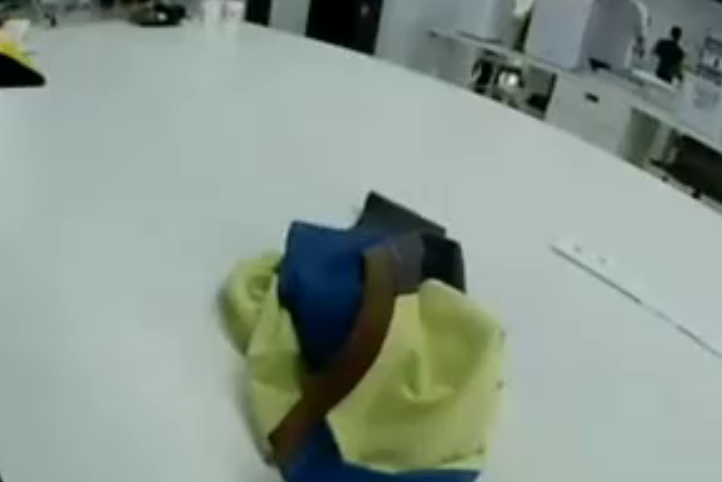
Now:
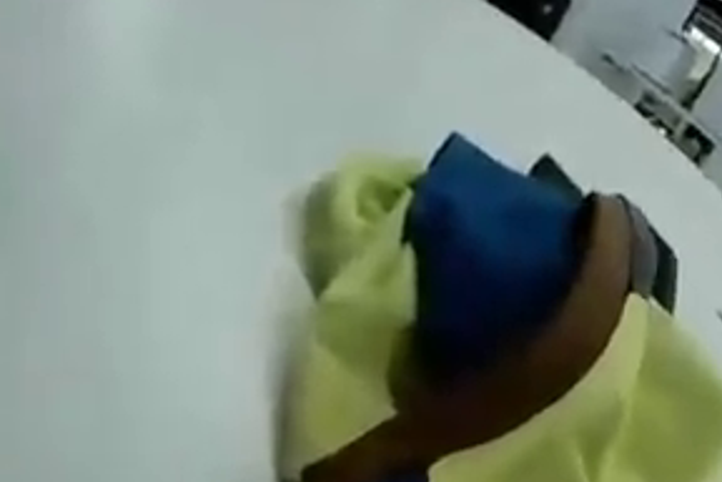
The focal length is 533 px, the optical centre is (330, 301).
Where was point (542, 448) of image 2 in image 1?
[383, 387]
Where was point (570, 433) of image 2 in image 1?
[393, 375]
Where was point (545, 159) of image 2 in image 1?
[371, 194]
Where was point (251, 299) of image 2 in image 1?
[210, 371]
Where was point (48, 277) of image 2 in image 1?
[97, 400]
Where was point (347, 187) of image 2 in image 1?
[238, 286]
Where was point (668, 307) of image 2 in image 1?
[453, 281]
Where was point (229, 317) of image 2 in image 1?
[202, 385]
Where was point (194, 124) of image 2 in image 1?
[128, 274]
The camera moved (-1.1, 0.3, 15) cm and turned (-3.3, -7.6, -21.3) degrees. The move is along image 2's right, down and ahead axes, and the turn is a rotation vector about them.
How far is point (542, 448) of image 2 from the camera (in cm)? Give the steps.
Same point in image 1: (383, 387)
Lens distortion: too large to triangulate
Depth by eye ≈ 13.9 cm
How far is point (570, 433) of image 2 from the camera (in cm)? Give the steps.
Same point in image 1: (393, 375)
Lens distortion: too large to triangulate
Depth by eye ≈ 13.9 cm
